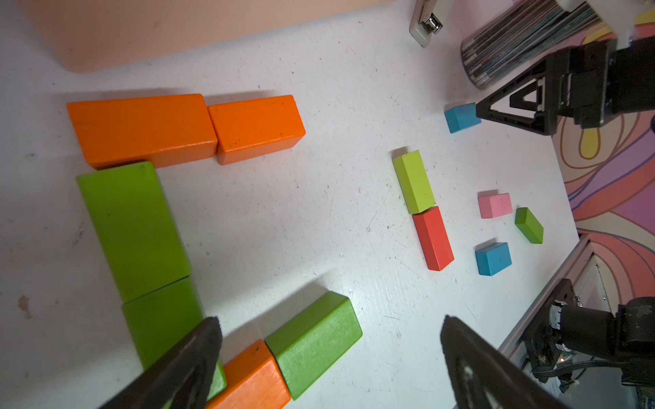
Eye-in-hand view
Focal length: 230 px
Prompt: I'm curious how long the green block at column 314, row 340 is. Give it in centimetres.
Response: 5.8

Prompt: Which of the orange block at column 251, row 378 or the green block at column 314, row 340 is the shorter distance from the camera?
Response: orange block

